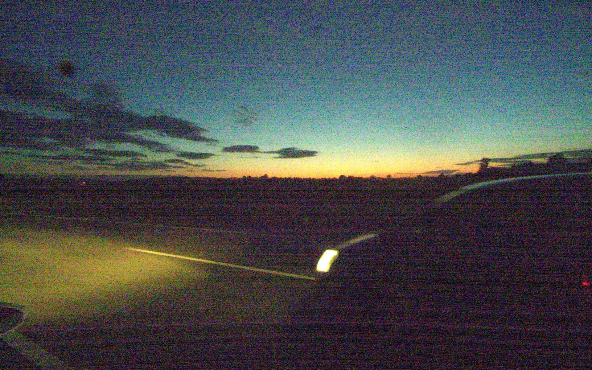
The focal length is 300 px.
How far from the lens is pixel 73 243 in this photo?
29.4 ft

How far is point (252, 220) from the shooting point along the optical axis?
15622mm

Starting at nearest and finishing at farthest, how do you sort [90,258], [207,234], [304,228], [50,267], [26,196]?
1. [50,267]
2. [90,258]
3. [207,234]
4. [304,228]
5. [26,196]

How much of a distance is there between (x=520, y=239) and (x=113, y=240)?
10435 mm

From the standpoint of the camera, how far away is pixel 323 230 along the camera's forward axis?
1159 centimetres

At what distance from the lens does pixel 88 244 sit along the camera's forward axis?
347 inches

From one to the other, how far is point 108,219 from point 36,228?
3.96 meters

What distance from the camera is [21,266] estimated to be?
6230 mm

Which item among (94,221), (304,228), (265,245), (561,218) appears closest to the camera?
(561,218)

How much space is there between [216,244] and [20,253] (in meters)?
4.66

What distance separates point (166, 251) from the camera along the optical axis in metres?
7.63

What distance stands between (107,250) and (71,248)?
1261 millimetres

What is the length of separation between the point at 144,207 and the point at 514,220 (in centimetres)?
2352

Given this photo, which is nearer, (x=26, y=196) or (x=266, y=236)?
(x=266, y=236)

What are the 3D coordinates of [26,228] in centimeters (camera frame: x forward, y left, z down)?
(1246, 1111, 152)

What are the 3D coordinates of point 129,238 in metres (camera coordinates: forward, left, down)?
(9.77, 5.38, 1.50)

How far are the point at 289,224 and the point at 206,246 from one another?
5.82 m

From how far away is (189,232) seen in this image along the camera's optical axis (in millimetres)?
11205

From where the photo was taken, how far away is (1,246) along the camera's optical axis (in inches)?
335

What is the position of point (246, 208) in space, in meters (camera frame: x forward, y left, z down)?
(16.47, 2.73, 0.96)

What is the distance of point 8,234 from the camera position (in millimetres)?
11003

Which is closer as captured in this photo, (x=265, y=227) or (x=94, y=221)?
(x=265, y=227)

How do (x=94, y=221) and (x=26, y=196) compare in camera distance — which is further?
(x=26, y=196)
